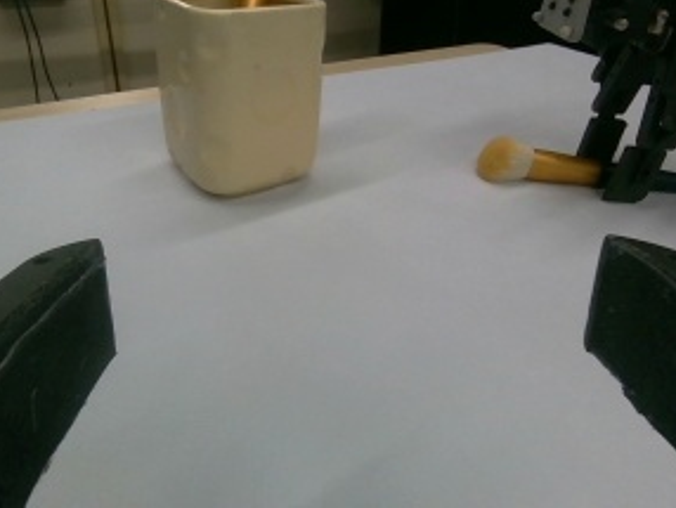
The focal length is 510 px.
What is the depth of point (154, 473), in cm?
16.5
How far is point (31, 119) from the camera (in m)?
0.405
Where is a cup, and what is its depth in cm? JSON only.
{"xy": [237, 53], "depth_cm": 26.2}
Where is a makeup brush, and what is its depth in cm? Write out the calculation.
Location: (511, 161)
Endpoints: (478, 158), (599, 164)
Apparent size = √((599 − 478)² + (164 − 158)²) = 121 px
Physical size ≈ 8.0 cm
Depth = focal length × physical size ÷ apparent size = 510 × 8.0 ÷ 121 = 33.7 cm
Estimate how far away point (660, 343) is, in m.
0.077
